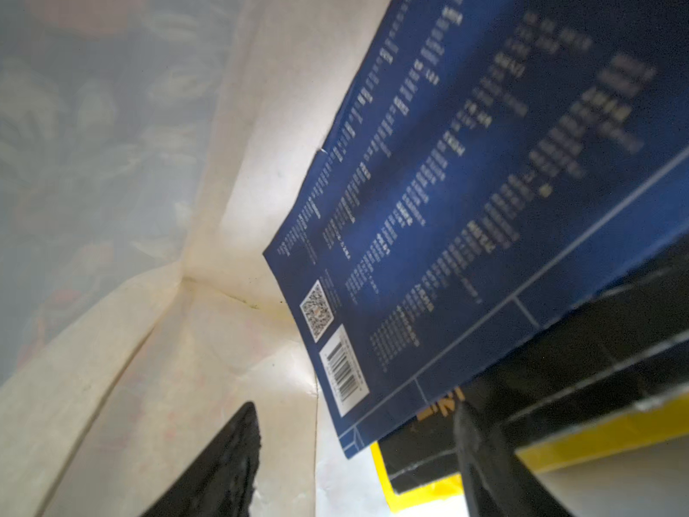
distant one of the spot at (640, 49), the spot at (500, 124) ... the spot at (500, 124)
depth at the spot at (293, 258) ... 0.178 m
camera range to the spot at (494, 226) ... 0.090 m
